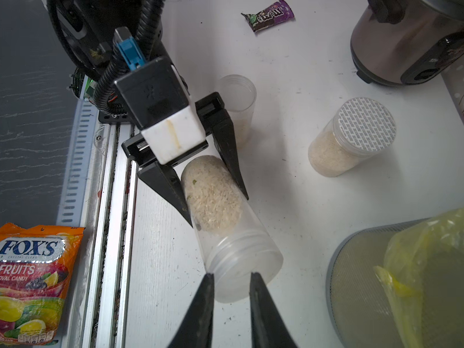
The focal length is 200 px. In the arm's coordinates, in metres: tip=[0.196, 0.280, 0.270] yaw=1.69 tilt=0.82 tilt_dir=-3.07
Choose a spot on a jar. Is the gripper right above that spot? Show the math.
Jar: at (358, 133)
Where the gripper would land: (225, 258)
Gap right in the image ≈ 0.183 m
Gap up in the image ≈ 0.160 m
Image right, in the arm's axes = (cos(yaw), sin(yaw)) = (cos(1.69), sin(1.69)) = (-0.119, 0.993)
Image up, in the arm's axes = (-sin(yaw), cos(yaw)) = (-0.993, -0.119)
Move = gap right * image right + gap up * image up = 0.183 * (-0.119, 0.993) + 0.160 * (-0.993, -0.119) = (-0.181, 0.163) m
Target = tip + move = (0.196, 0.280) + (-0.181, 0.163) = (0.015, 0.443) m
Distance to move = sqrt((-0.181)^2 + 0.163^2) = 0.244 m
Lined up (within 0.02 m)? 0.244 >= 0.02, so no
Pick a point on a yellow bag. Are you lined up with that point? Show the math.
Yellow bag: at (462, 241)
Where the gripper would land: (225, 258)
Gap right in the image ≈ 0.182 m
Gap up in the image ≈ 0.023 m
Image right, in the arm's axes = (cos(yaw), sin(yaw)) = (cos(1.69), sin(1.69)) = (-0.119, 0.993)
Image up, in the arm's axes = (-sin(yaw), cos(yaw)) = (-0.993, -0.119)
Move = gap right * image right + gap up * image up = 0.182 * (-0.119, 0.993) + 0.023 * (-0.993, -0.119) = (-0.044, 0.178) m
Target = tip + move = (0.196, 0.280) + (-0.044, 0.178) = (0.152, 0.458) m
Distance to move = sqrt((-0.044)^2 + 0.178^2) = 0.183 m
Lined up (within 0.02 m)? 0.183 >= 0.02, so no
